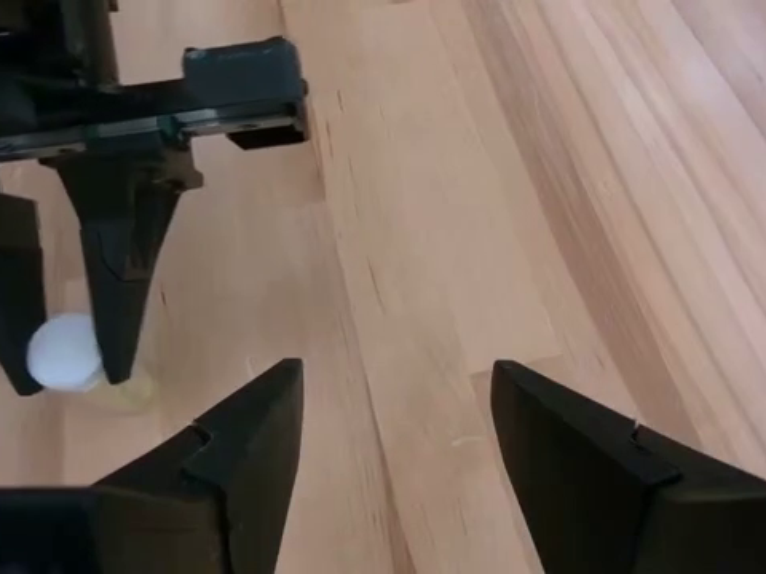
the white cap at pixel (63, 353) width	0.9 inches
